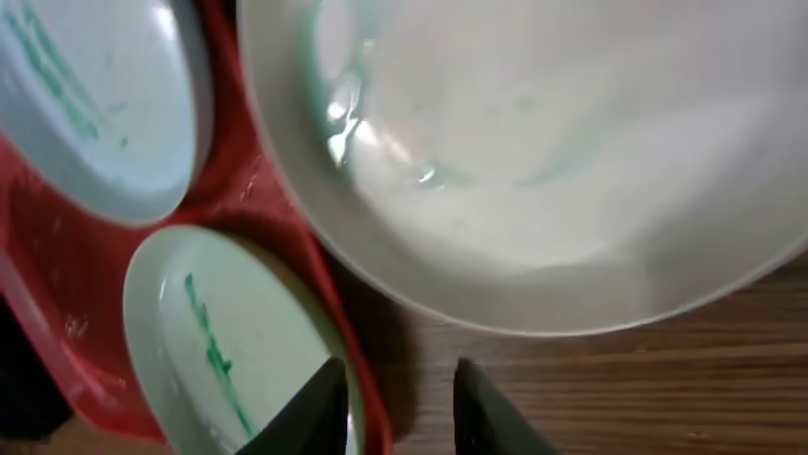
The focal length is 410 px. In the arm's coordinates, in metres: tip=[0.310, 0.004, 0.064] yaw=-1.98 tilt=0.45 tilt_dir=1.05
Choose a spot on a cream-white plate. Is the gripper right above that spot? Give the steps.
Cream-white plate: pixel (543, 151)
Where the gripper would land: (483, 256)
Offset right in the picture ≈ 0.017 m
Offset up in the picture ≈ 0.041 m
Picture right, in the arm's axes = (cos(yaw), sin(yaw)) = (cos(-1.98), sin(-1.98)) = (-0.398, -0.917)
Picture up, in the arm's axes = (-sin(yaw), cos(yaw)) = (0.917, -0.398)
Move = offset right × picture right + offset up × picture up = 0.017 × (-0.398, -0.917) + 0.041 × (0.917, -0.398) = (0.031, -0.032) m
Target = tip + move = (0.310, 0.004) + (0.031, -0.032) = (0.341, -0.028) m
Length of the move = √(0.031² + (-0.032)²) = 0.045 m
Lined up (within 0.02 m)? 0.045 ≥ 0.02, so no
